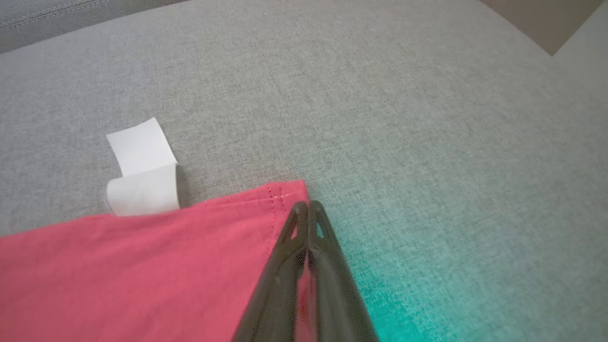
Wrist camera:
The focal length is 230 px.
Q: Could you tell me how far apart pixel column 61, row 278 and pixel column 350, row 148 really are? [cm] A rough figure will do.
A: 14 cm
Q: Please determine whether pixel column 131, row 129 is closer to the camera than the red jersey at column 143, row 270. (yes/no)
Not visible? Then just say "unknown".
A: no
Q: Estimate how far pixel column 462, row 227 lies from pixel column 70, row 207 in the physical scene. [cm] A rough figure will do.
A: 18 cm
